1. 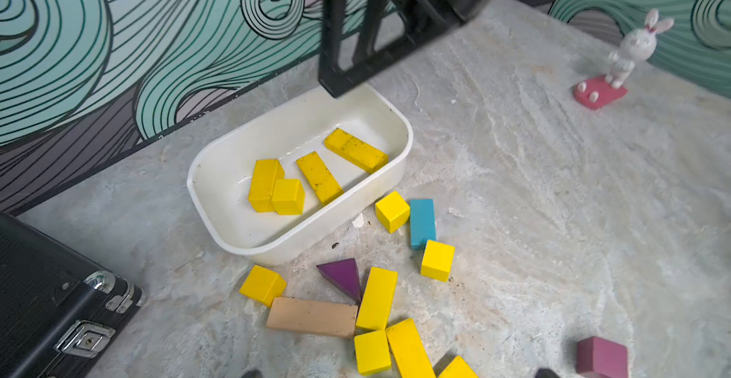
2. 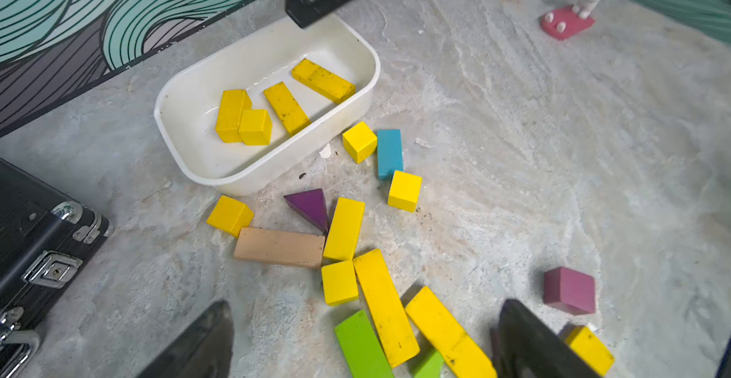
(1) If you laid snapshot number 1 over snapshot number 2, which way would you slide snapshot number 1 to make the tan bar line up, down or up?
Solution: Up.
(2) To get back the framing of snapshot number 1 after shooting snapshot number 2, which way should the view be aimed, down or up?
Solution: Up.
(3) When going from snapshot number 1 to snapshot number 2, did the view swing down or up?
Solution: Down.
